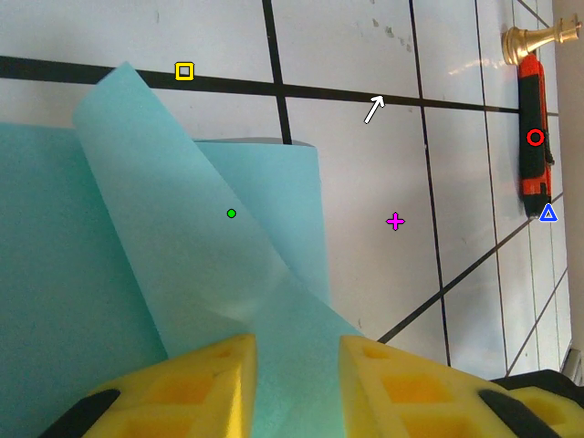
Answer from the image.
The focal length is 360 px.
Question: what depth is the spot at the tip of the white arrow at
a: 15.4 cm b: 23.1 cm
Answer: a

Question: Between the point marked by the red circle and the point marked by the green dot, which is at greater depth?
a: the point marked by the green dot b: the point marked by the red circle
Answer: b

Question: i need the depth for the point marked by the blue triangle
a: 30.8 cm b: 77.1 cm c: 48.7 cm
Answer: a

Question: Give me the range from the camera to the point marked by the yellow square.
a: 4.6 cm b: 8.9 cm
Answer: b

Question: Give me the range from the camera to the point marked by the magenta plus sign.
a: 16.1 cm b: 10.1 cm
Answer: a

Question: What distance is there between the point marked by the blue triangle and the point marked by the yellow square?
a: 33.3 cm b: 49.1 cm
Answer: a

